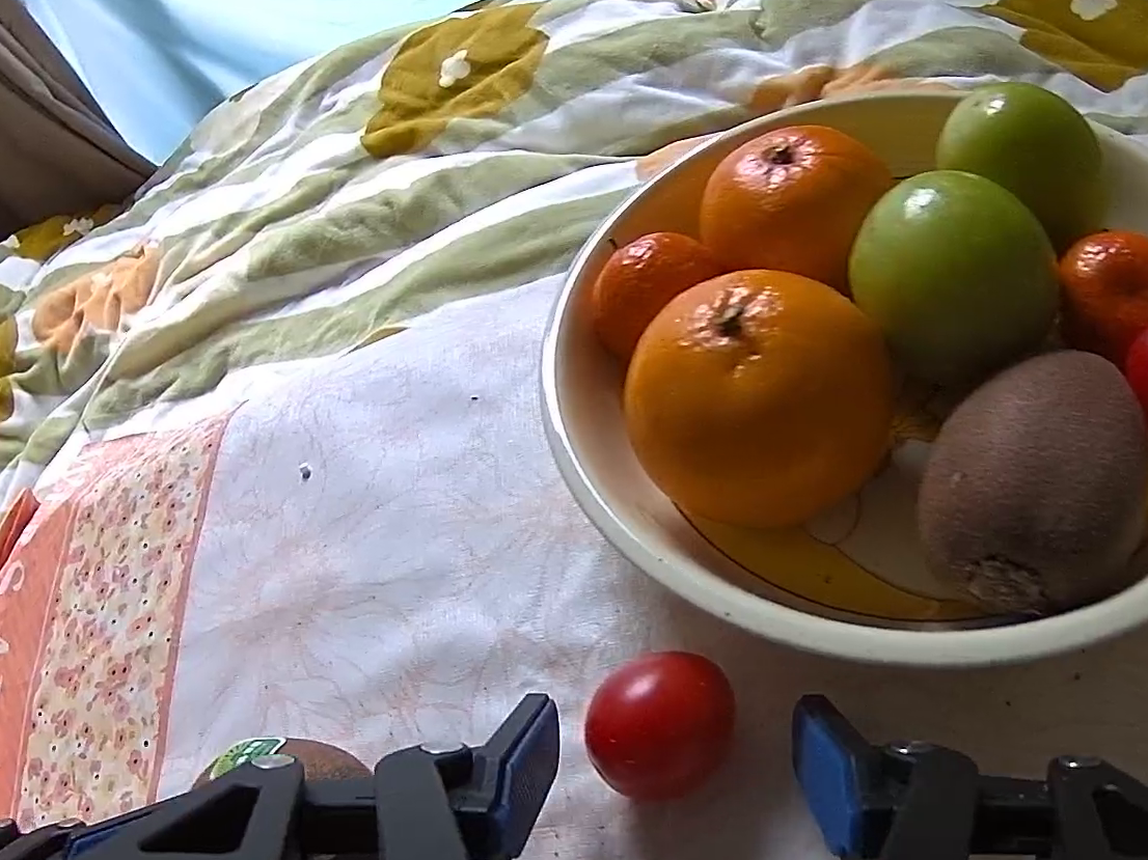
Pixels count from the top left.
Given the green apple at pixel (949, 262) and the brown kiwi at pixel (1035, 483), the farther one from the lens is the green apple.
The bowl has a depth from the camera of 17.5 cm.
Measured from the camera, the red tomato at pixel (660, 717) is 15.3 cm away.
